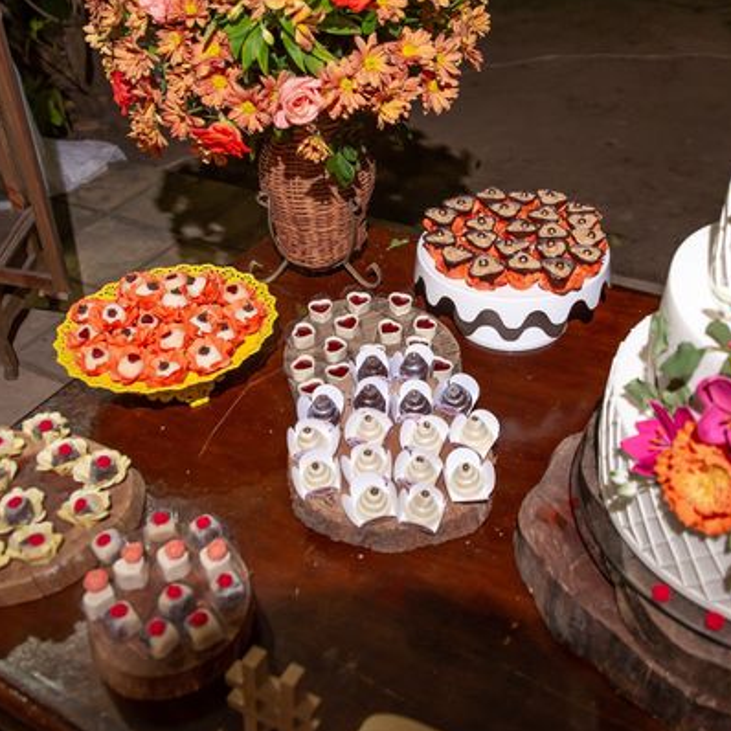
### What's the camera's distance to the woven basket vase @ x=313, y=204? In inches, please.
The depth is 75.4 inches.

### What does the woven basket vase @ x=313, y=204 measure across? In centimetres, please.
19.3 centimetres wide.

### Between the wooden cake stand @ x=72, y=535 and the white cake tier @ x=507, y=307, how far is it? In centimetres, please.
About 67.6 centimetres, straight-line.

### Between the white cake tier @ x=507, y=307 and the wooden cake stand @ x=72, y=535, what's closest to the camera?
It's the wooden cake stand.

